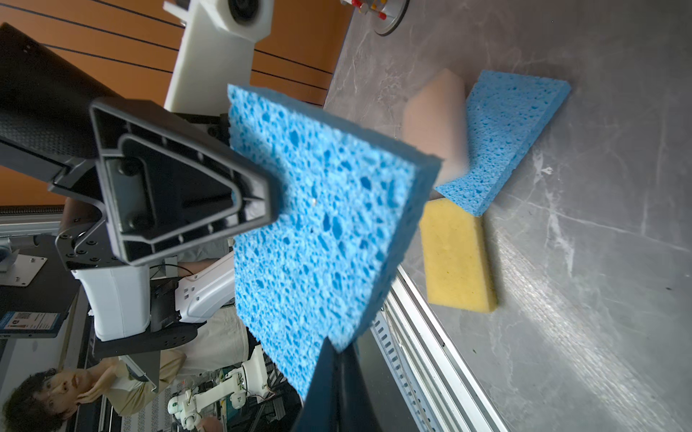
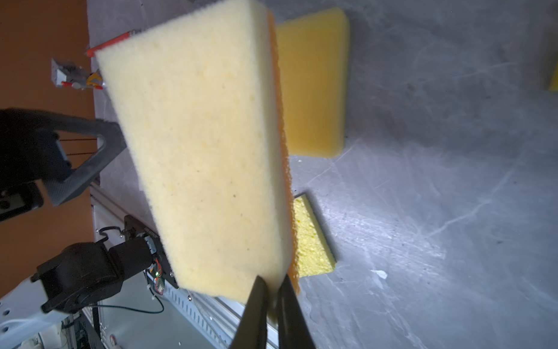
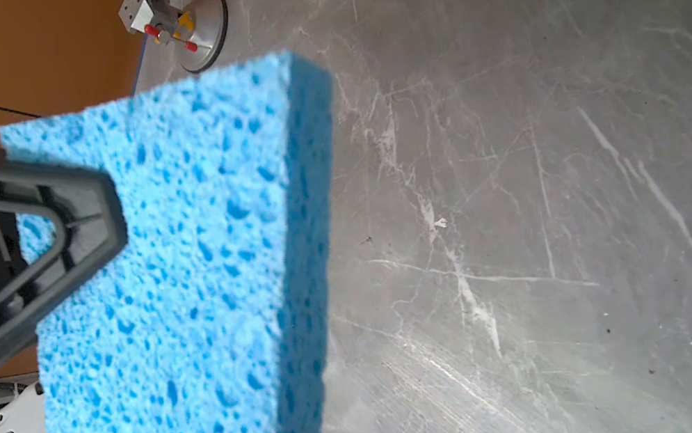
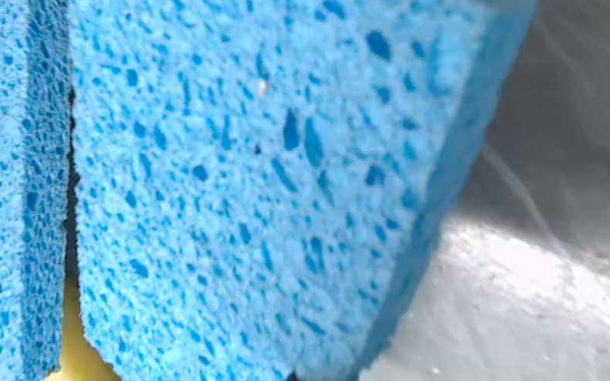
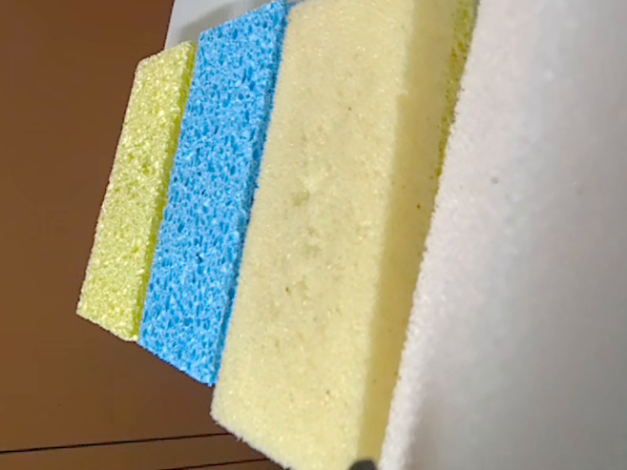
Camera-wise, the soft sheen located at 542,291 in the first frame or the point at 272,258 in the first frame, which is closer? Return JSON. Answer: {"result": "point at 272,258 in the first frame"}
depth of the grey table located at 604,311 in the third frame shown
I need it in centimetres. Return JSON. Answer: {"result_cm": 28.3}
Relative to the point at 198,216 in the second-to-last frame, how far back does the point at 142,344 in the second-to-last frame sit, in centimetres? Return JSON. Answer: {"result_cm": 2.9}
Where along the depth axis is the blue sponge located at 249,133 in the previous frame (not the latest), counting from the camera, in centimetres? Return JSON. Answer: {"result_cm": 8.1}
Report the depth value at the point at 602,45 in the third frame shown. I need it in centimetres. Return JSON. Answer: {"result_cm": 29.7}
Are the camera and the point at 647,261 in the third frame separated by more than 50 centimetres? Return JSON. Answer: {"result": false}
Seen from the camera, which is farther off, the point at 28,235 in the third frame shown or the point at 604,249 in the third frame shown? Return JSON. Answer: {"result": "point at 604,249 in the third frame shown"}
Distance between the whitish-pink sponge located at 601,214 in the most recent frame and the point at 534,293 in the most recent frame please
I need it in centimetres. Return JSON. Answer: {"result_cm": 1.2}
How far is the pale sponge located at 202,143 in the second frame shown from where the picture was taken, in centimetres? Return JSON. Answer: {"result_cm": 7.3}
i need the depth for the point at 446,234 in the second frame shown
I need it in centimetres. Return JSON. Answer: {"result_cm": 16.9}
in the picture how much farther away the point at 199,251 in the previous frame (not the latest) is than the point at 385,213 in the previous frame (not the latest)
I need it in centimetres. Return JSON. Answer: {"result_cm": 2.7}
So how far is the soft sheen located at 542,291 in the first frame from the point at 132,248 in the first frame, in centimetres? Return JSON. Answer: {"result_cm": 30.3}
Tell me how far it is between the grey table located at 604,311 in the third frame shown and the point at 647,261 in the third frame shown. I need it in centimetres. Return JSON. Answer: {"result_cm": 3.0}
